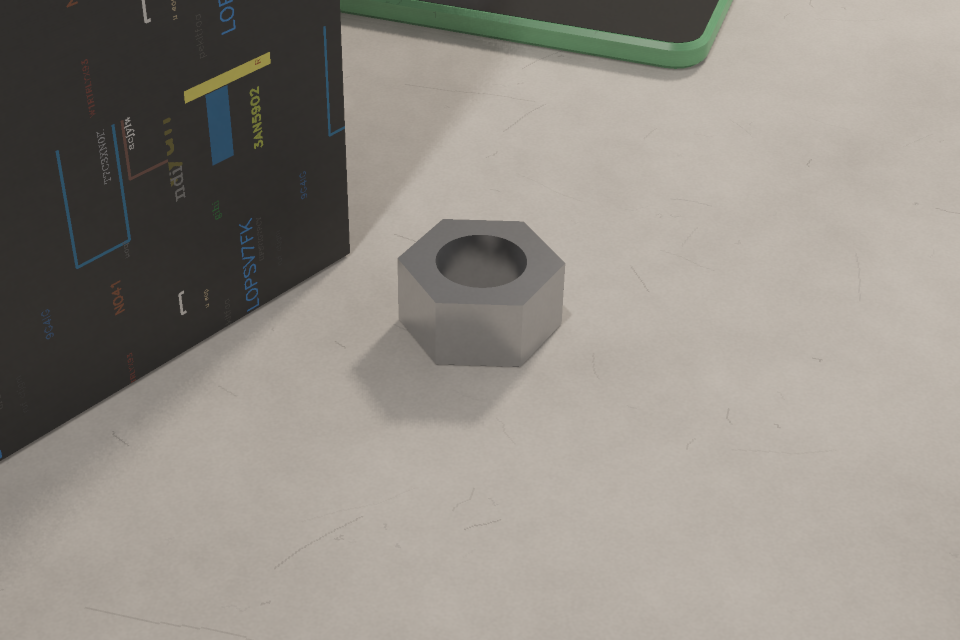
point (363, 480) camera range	31.1 cm.
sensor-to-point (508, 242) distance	34.9 cm.
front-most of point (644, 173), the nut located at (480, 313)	The nut located at (480, 313).
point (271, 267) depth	35.2 cm.
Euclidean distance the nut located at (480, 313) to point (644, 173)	9.2 cm.
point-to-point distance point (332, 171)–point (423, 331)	4.4 cm.
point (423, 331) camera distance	34.1 cm.
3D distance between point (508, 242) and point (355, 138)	8.3 cm.
